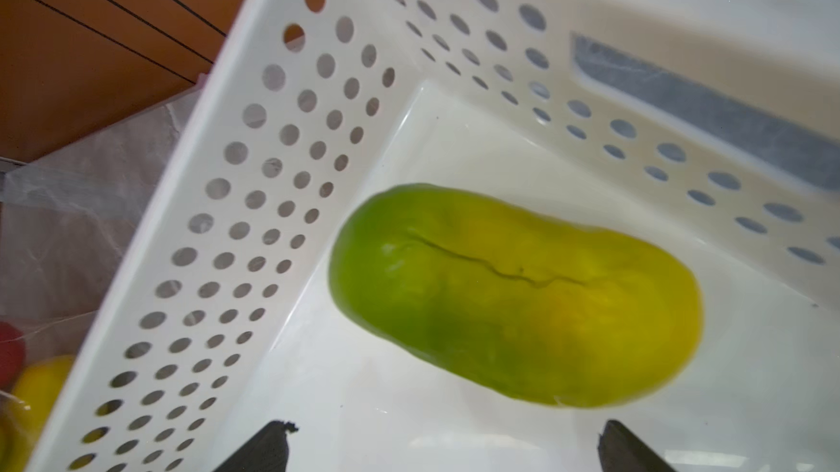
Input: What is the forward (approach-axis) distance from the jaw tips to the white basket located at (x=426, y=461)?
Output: 1.4 inches from the fingertips.
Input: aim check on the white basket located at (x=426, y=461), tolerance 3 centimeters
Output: Nope
